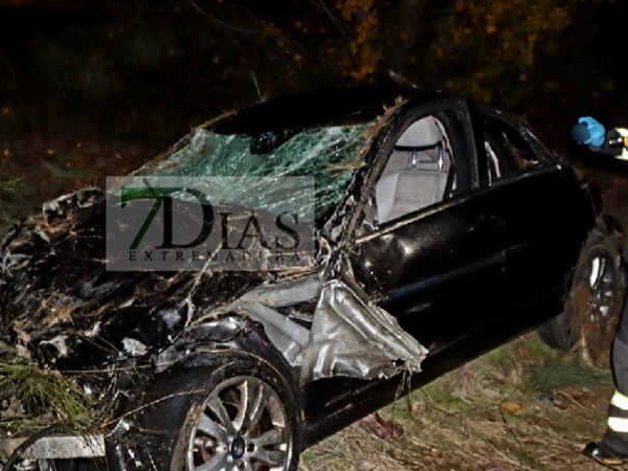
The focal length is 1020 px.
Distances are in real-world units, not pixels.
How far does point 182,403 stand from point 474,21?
7148 mm

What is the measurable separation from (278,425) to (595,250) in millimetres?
2871

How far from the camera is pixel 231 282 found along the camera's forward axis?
418cm

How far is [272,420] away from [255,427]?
10cm

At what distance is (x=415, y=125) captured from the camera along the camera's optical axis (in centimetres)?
571

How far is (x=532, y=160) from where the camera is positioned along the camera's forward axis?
6.09 metres

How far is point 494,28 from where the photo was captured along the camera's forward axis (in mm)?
9855

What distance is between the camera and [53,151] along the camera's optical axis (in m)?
11.2

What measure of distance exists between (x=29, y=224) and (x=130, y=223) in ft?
1.67

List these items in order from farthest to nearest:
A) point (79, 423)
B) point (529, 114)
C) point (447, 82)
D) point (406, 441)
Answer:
point (529, 114)
point (447, 82)
point (406, 441)
point (79, 423)

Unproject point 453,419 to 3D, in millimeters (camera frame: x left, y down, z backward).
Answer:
(-743, 985, -5593)

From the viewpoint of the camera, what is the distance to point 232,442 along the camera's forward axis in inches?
157

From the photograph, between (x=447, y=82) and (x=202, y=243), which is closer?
(x=202, y=243)

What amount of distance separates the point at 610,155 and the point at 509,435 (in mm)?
1599

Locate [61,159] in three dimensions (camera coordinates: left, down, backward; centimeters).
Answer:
(277, -83, -1102)

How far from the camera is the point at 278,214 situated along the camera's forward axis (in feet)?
15.2

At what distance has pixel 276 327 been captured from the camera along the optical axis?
429 cm

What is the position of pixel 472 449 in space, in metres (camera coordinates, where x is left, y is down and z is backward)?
(-0.79, 1.08, -5.26)

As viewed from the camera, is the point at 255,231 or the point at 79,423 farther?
the point at 255,231

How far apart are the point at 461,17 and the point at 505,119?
15.3ft

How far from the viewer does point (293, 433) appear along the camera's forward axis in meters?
4.19

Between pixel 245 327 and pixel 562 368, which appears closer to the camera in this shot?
pixel 245 327

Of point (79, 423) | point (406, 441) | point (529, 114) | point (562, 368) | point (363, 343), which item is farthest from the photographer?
point (529, 114)
